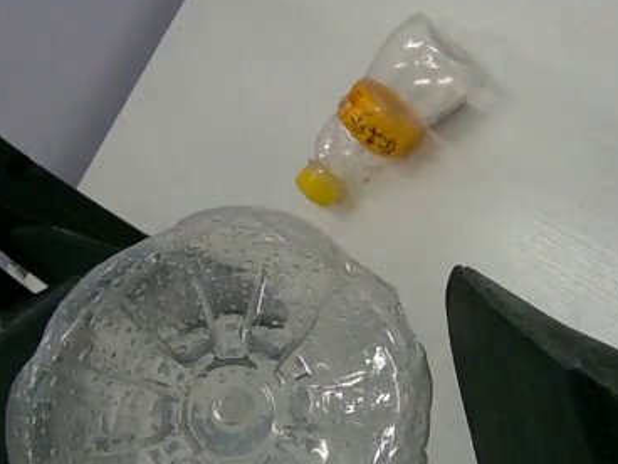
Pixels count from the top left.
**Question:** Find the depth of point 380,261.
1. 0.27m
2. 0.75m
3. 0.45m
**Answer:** 3

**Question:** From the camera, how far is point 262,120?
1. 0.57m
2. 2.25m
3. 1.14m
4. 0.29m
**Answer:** 1

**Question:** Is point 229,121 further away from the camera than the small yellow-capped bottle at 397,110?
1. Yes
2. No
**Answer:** 1

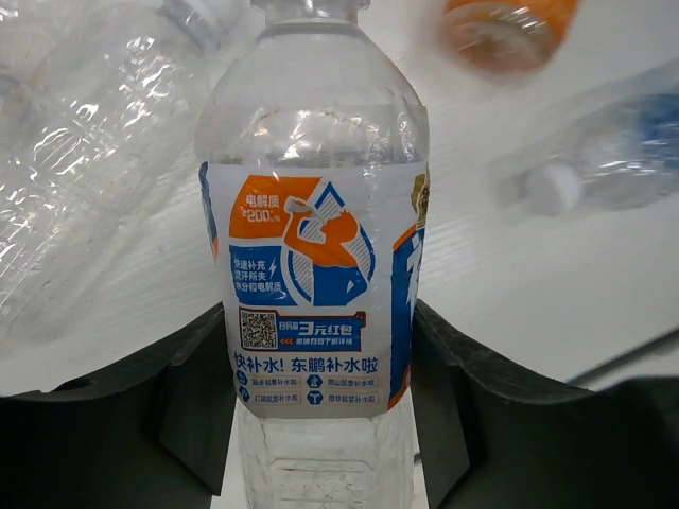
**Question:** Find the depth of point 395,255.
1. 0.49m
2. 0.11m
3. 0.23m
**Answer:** 2

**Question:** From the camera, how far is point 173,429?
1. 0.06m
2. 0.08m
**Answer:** 2

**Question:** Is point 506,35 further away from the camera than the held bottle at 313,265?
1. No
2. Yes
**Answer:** 2

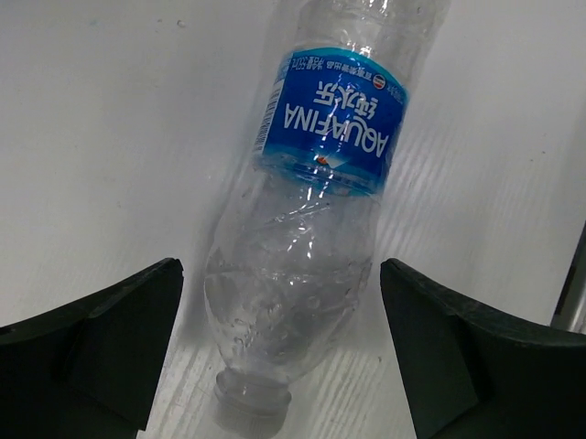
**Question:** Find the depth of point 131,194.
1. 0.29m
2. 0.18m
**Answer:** 2

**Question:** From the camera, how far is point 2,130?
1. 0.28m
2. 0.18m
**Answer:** 2

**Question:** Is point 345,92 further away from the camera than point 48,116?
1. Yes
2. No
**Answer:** 2

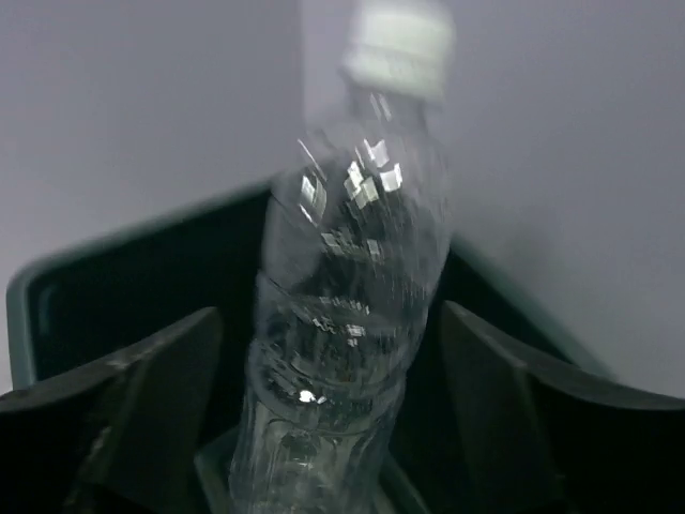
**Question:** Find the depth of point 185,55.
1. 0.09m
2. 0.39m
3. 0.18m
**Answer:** 2

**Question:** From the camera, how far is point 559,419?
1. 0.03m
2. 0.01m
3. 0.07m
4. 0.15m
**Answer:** 3

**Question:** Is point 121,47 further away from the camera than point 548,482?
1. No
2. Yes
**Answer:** 2

